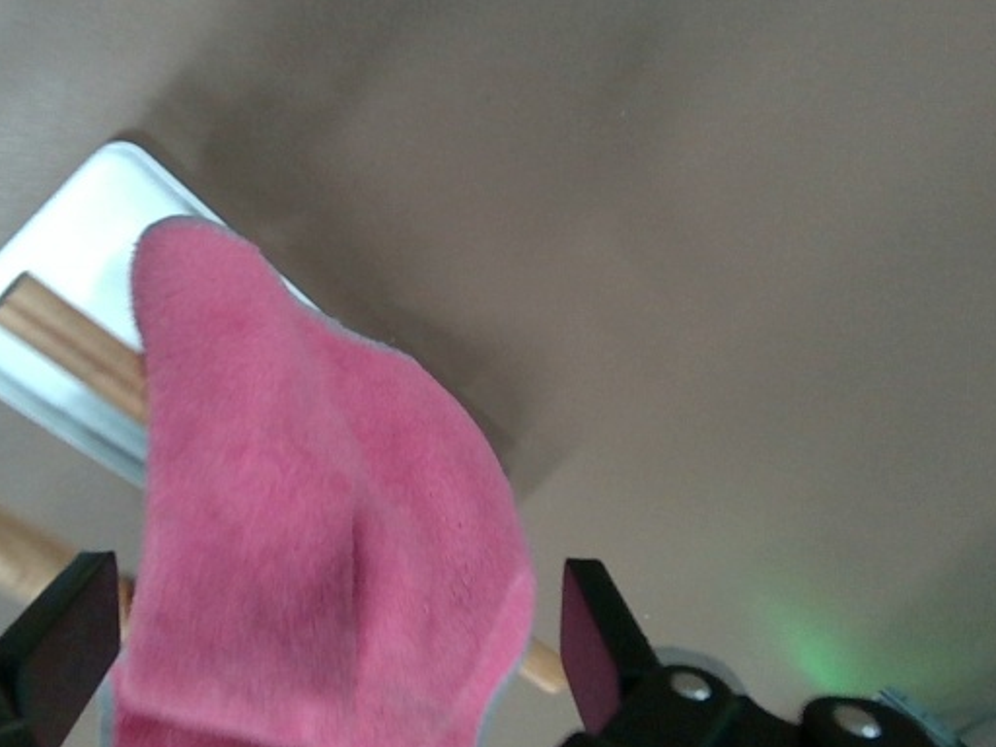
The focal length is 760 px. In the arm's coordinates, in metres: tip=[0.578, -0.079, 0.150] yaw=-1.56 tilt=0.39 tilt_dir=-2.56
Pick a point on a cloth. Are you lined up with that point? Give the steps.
Cloth: pixel (316, 506)
Going straight down, the gripper lands at: (317, 495)
Offset right in the image ≈ 0.000 m
Offset up in the image ≈ -0.003 m
Image right, in the arm's axes = (cos(yaw), sin(yaw)) = (cos(-1.56), sin(-1.56)) = (0.011, -1.000)
Image up, in the arm's axes = (-sin(yaw), cos(yaw)) = (1.000, 0.011)
Move = offset right * image right + offset up * image up = 0.000 * (0.011, -1.000) + (-0.003) * (1.000, 0.011) = (-0.003, 0.000) m
Target = tip + move = (0.578, -0.079) + (-0.003, 0.000) = (0.575, -0.079) m
Distance to move = sqrt((-0.003)^2 + 0.000^2) = 0.003 m
Lined up (within 0.02 m)? 0.003 < 0.02, so yes
